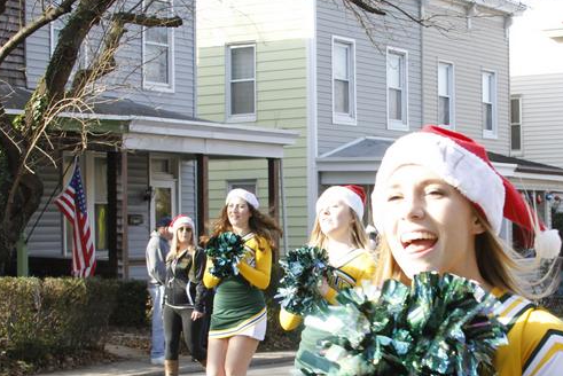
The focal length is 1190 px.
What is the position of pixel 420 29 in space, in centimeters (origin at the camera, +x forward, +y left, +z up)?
(2981, -346, 397)

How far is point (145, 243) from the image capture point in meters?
24.9

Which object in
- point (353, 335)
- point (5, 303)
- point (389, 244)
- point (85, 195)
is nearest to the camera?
point (353, 335)

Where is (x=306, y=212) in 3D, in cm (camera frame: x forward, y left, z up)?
(2709, -57, -56)

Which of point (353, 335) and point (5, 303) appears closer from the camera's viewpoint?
point (353, 335)

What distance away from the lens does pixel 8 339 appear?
595 inches

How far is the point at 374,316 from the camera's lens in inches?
79.6

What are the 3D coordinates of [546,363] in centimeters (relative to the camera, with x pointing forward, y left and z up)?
(231, -52, -35)

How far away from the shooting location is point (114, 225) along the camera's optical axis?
22477 mm

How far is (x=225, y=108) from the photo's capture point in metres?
28.6

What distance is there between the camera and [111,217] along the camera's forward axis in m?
22.2

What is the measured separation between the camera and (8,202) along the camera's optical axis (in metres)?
16.5

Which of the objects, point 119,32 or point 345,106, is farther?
point 345,106

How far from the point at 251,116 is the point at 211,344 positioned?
1937cm

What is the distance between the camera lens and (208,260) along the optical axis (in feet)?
30.1

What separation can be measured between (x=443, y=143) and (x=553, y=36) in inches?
1353

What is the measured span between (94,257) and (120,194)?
1.39 metres

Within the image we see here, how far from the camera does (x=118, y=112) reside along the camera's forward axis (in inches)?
828

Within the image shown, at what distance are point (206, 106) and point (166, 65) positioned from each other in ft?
13.9

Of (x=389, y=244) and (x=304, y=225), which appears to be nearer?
(x=389, y=244)

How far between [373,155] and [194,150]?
234 inches

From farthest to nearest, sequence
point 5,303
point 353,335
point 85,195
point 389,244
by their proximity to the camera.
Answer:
point 85,195, point 5,303, point 389,244, point 353,335

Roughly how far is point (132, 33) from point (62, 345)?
9.27 m
